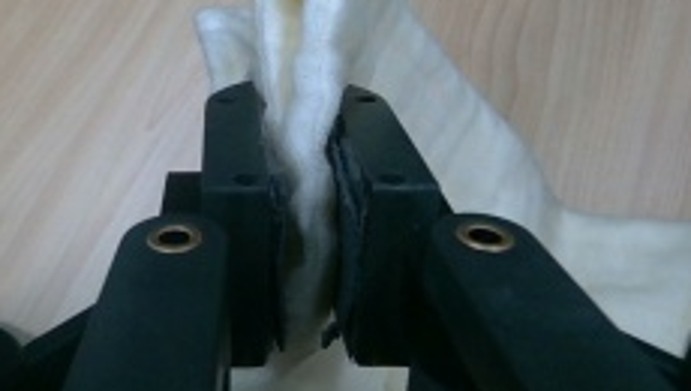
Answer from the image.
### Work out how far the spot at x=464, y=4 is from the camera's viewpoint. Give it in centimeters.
41.2 cm

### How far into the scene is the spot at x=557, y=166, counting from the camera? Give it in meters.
0.366 m

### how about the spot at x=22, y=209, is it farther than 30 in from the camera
no

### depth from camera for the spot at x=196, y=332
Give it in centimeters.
6.2 cm

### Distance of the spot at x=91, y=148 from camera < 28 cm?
no

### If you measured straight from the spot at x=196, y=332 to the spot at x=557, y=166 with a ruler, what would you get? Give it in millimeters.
329 mm

